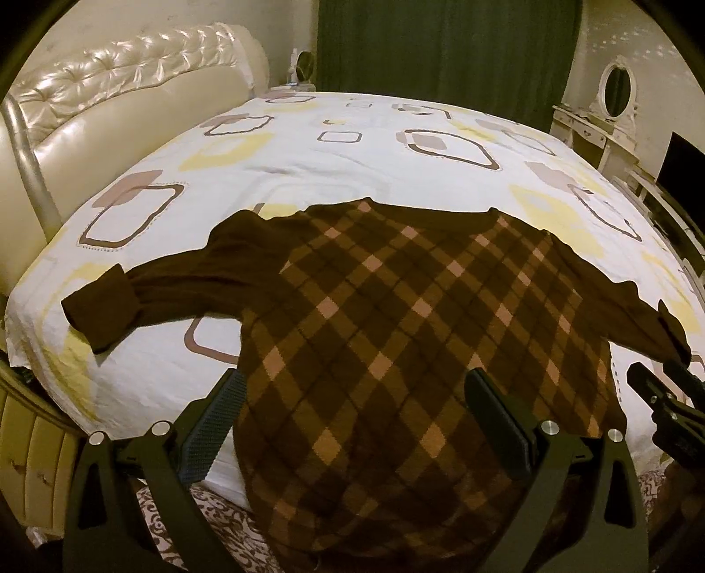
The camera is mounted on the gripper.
How far is the white sheet at (375, 168) from me, looking through this camera? It's about 463 mm away.
What's the camera depth reading for the spot at pixel (284, 465)? Roughly 160 mm from the viewpoint.
